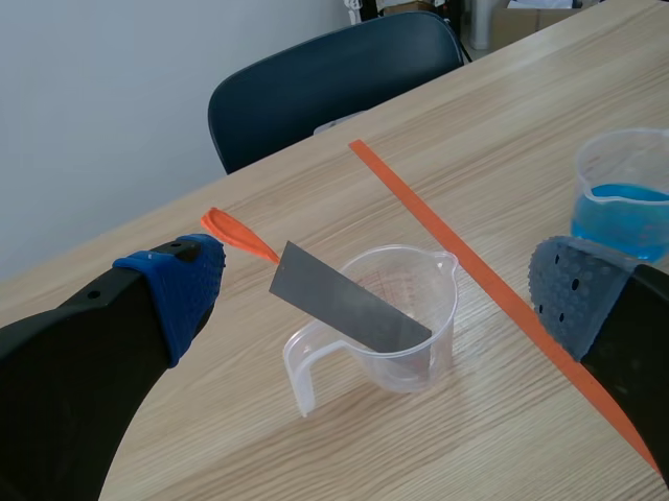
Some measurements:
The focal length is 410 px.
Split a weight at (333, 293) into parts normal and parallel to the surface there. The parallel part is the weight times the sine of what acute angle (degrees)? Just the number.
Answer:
54
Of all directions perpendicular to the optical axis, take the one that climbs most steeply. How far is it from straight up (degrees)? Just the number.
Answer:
45
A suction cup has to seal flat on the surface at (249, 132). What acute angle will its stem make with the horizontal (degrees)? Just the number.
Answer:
25
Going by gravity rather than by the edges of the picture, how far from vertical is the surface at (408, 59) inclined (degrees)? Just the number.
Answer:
29
